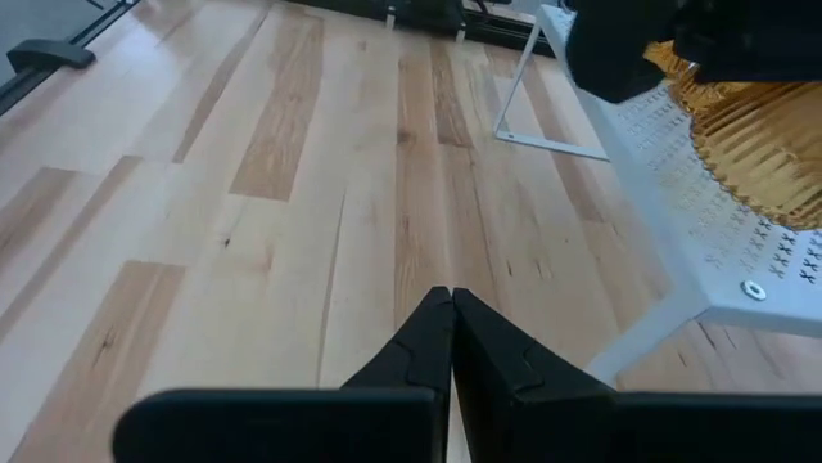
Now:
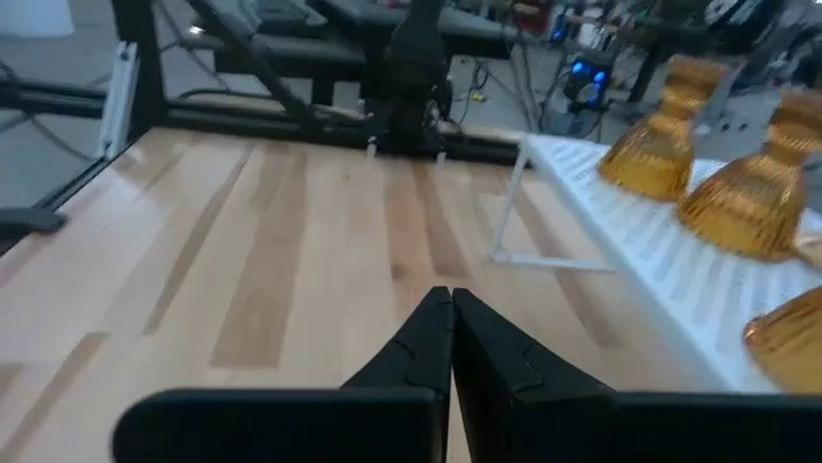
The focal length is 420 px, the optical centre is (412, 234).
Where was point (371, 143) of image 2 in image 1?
[390, 13]
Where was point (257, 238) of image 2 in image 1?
[273, 94]
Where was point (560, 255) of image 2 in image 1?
[563, 140]
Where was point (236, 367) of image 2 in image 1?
[253, 197]
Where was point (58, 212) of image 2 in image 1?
[86, 50]
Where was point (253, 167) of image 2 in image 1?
[270, 27]
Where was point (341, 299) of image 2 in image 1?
[348, 154]
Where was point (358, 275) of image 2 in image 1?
[366, 136]
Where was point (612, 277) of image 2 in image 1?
[609, 165]
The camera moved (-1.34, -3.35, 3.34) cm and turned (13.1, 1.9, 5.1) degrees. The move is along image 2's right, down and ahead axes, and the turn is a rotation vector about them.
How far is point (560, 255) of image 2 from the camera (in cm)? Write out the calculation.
Match in image 1: (563, 140)
Lens distortion: small
Without the rotation = (563, 140) rotated by (-13.1, -1.9, -5.1) degrees = (539, 226)
Shift in y = 226 - 255 = -29 px
Pixels from centre = 226 - 234 = -8 px
Depth = (focal length * move down - pixels from centre * move ahead) / shift = (420 * (-3.35) - (-8) * 3.34) / (-29) = (-1407 - (-26.72)) / (-29) = -1380.28 / (-29) = 47.6 cm
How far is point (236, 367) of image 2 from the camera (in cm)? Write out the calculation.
Match in image 1: (253, 197)
Lens distortion: small
Without the rotation = (253, 197) rotated by (-13.1, -1.9, -5.1) degrees = (237, 309)
Shift in y = 309 - 367 = -58 px
Pixels from centre = 309 - 234 = 75 px
Depth = (focal length * move down - pixels from centre * move ahead) / shift = (420 * (-3.35) - 75 * 3.34) / (-58) = (-1407 - 250.5) / (-58) = -1657.5 / (-58) = 28.6 cm
